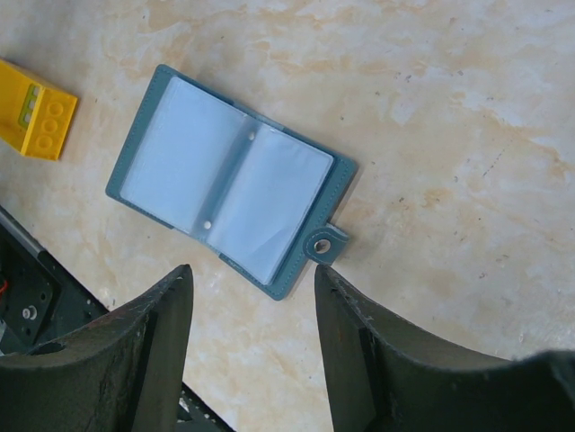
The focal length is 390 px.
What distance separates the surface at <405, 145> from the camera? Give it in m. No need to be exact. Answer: 0.24 m
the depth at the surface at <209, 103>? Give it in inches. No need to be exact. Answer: 10 in
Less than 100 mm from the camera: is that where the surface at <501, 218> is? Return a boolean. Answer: false
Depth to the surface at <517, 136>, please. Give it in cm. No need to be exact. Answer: 22 cm
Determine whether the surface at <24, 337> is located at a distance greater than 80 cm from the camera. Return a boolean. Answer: false
